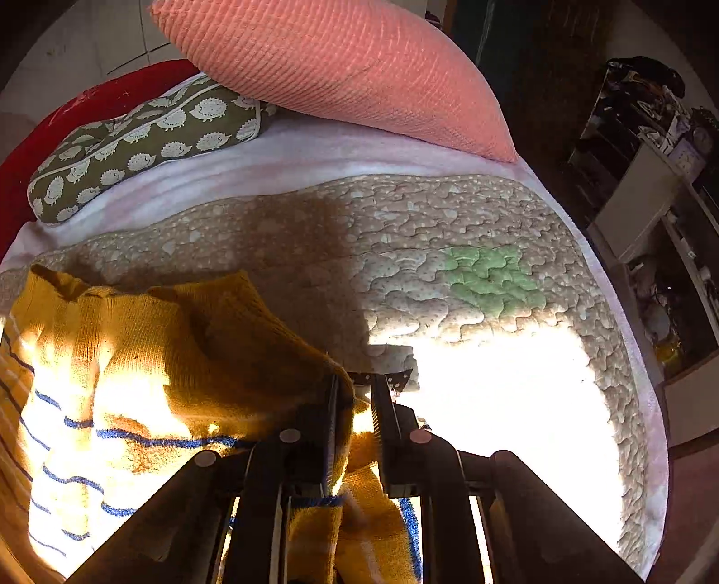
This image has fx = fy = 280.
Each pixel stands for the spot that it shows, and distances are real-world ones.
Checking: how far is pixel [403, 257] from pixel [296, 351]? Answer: 10.4 centimetres.
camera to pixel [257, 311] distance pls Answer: 12.9 centimetres.
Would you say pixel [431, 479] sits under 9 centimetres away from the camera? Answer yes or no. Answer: Yes.
